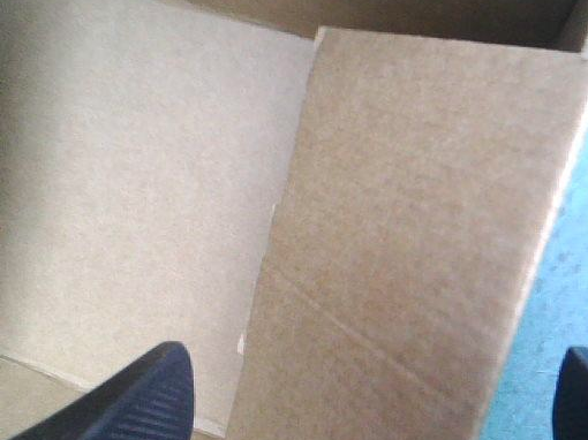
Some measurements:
The box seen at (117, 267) within 10 centimeters of the fingers' ends? Format: JSON
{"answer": false}
